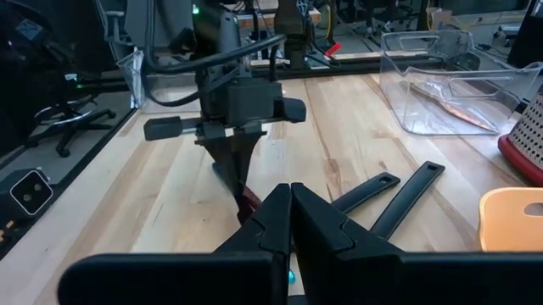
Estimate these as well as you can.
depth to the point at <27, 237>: 12.3 inches
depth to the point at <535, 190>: 8.5 inches
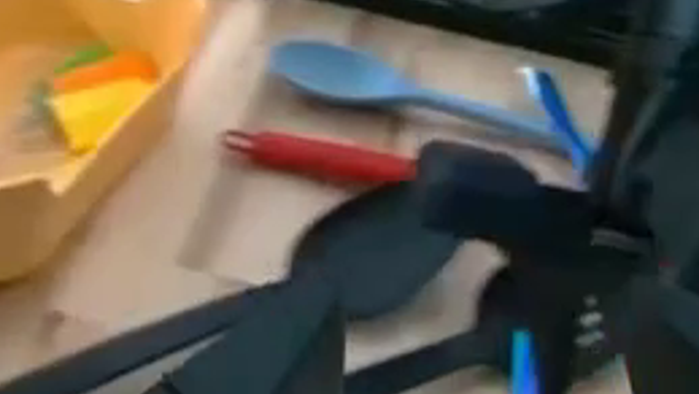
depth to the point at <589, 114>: 23.8 inches
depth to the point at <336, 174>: 20.1 inches
